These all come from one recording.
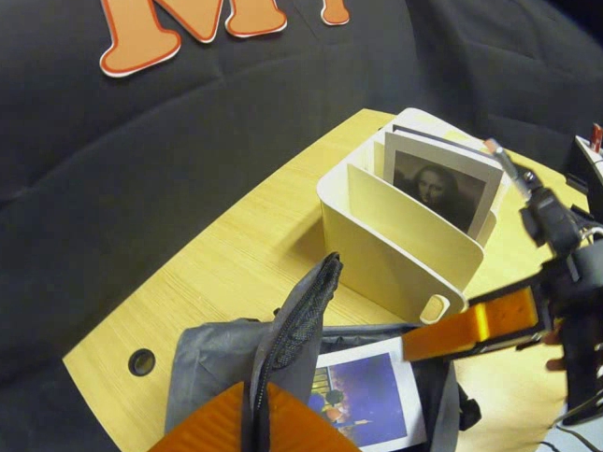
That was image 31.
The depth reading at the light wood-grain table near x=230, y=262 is 0.556 meters.
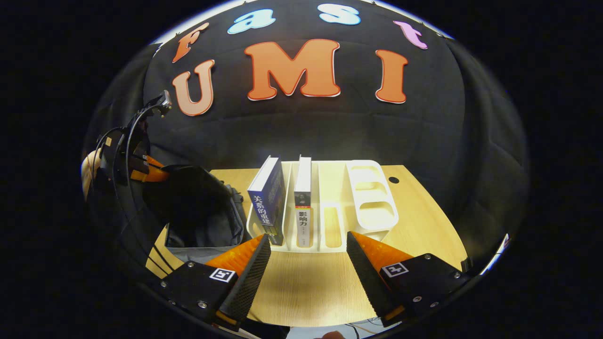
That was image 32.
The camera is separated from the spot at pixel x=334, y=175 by 0.489 meters.
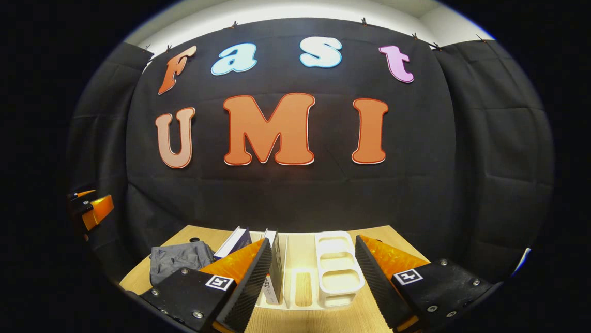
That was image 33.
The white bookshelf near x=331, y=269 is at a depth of 0.311 meters.
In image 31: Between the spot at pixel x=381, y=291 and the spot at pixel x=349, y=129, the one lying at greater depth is the spot at pixel x=349, y=129.
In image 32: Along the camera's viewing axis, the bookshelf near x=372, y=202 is 0.334 meters out.
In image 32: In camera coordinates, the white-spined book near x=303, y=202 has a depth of 0.286 meters.
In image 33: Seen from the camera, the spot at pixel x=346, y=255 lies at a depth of 0.362 meters.
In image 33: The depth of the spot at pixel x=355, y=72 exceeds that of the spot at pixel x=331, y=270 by 0.266 meters.
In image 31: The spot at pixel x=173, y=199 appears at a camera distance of 0.501 meters.
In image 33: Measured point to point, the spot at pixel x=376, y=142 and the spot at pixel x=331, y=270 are 0.572 meters apart.
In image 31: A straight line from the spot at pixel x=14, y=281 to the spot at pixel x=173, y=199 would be 0.318 meters long.
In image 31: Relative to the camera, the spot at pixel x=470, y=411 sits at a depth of 0.282 meters.
